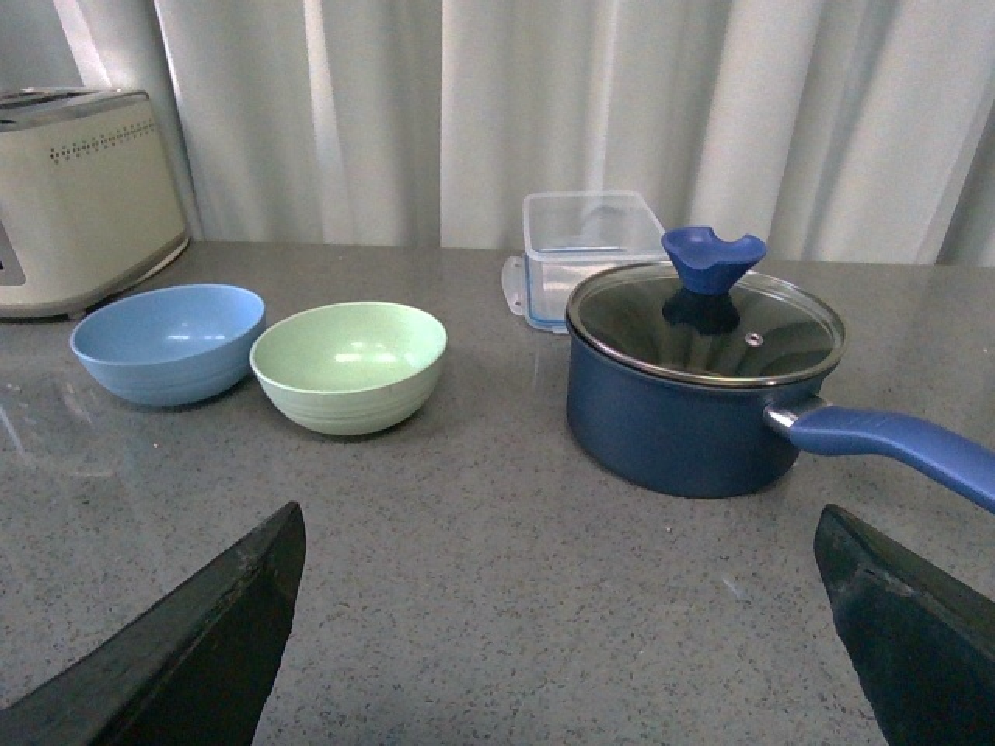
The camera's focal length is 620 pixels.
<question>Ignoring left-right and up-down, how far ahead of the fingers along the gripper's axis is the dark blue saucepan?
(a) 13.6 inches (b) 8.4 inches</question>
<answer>b</answer>
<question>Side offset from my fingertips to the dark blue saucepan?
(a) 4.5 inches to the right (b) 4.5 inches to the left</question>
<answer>a</answer>
